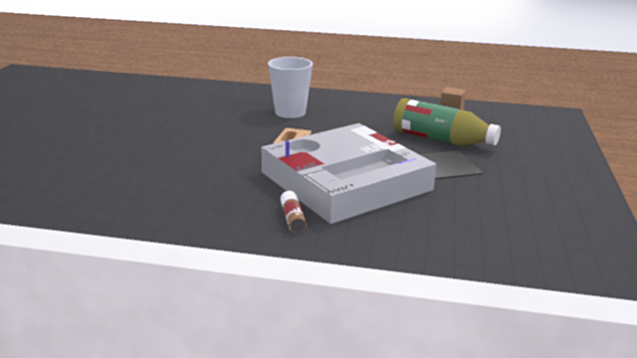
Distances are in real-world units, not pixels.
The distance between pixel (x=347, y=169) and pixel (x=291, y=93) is 26.2 cm.
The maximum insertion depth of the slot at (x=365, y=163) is 1.6 cm.
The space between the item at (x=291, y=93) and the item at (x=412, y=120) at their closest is 16.1 cm.
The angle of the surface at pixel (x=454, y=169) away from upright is 90°.
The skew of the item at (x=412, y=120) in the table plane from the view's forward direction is 60°.
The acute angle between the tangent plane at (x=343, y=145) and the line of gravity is 90°.
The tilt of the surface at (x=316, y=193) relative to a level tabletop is 90°.
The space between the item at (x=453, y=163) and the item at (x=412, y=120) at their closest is 1.3 cm.
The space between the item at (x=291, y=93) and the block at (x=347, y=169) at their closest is 14.9 cm.
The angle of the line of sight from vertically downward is 63°.
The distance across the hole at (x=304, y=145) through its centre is 4.6 cm.
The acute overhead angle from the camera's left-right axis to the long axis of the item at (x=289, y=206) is 79°.
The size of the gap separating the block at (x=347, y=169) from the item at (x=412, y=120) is 7.5 cm.
